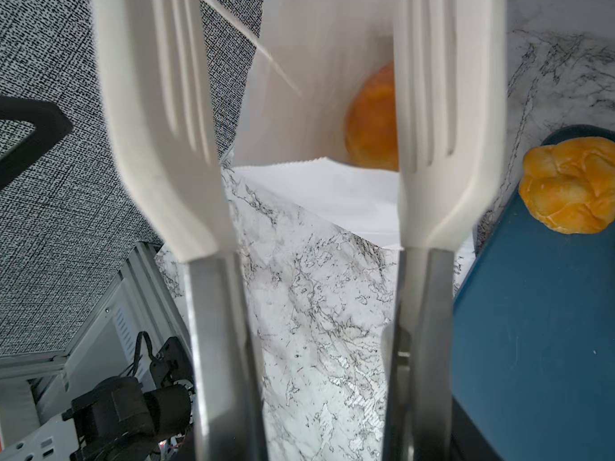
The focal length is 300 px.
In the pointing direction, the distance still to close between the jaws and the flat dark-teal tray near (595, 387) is 10 centimeters.
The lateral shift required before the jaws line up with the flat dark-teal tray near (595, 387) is 23 centimeters to the right.
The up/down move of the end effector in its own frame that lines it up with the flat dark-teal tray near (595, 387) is 17 centimeters down.
